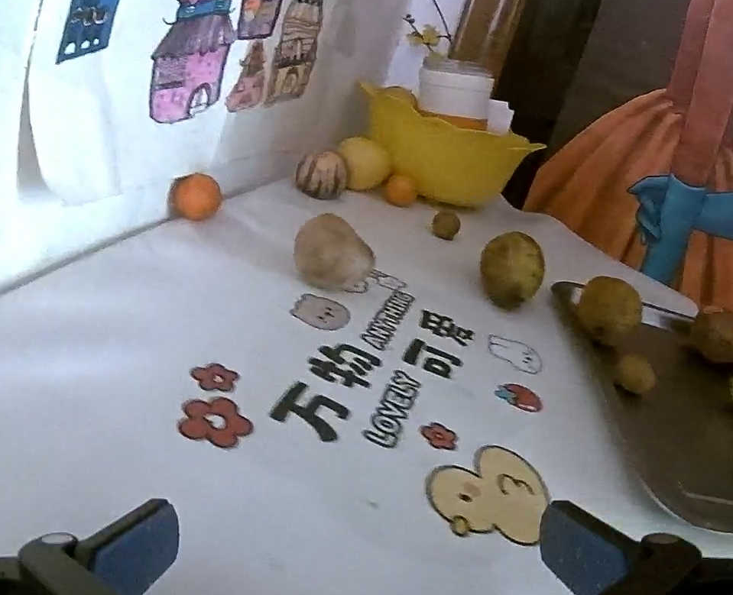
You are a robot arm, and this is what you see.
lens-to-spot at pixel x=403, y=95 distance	0.627 m
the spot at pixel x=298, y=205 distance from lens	0.496 m
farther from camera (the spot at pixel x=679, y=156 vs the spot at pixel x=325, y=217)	The spot at pixel x=679, y=156
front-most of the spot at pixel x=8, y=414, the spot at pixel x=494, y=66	The spot at pixel x=8, y=414
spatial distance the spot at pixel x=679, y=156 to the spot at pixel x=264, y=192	0.724 m
